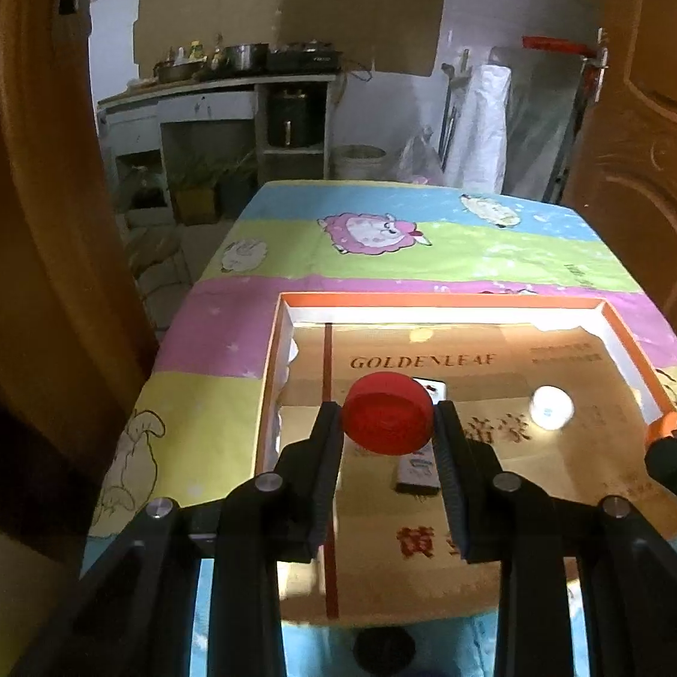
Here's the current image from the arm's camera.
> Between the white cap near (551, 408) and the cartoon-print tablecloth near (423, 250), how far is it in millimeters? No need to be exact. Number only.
236
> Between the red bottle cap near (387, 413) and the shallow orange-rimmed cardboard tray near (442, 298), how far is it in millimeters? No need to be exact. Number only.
196
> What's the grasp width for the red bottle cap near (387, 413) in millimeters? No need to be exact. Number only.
28
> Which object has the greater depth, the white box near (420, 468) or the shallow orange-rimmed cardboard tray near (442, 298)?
shallow orange-rimmed cardboard tray
